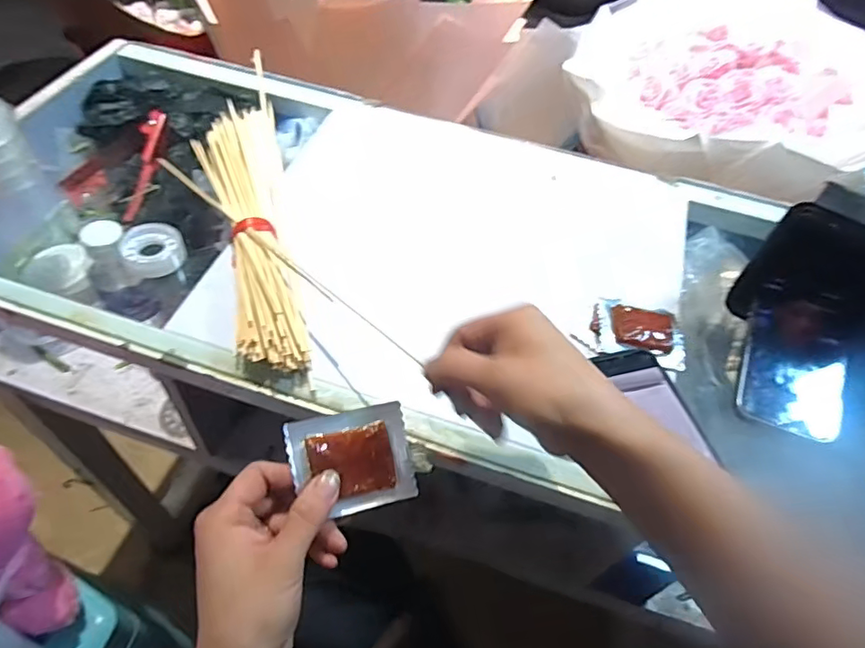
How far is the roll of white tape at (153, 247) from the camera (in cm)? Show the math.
Endpoints: (119, 250), (187, 250)
Real span ≈ 5.8 cm
Apparent span = 187 - 119 = 68 px
Focal length ≈ 550 px
Depth = focal length × real span / apparent span = 550 × 5.8 / 68 = 46.9 cm
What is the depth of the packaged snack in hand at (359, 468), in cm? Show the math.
Endpoints: (292, 476), (410, 447)
Real span ≈ 7.2 cm
Apparent span = √((410 - 292)² + (476 - 447)²) = 122 px
Depth = focal length × real span / apparent span = 550 × 7.2 / 122 = 32.5 cm
